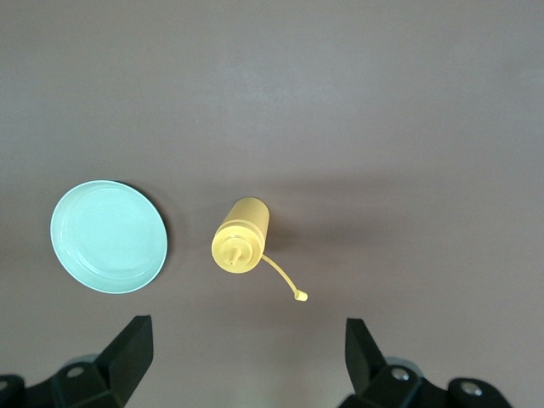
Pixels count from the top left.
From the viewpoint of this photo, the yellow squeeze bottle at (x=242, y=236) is 38.8cm away.
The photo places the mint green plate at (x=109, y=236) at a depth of 56.6cm.
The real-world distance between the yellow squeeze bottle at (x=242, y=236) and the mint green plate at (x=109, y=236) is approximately 30.5cm.
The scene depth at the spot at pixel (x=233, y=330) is 60.6cm.
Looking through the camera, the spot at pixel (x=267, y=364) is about 62.0cm away.
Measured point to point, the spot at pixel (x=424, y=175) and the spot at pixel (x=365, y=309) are 25.4cm apart.
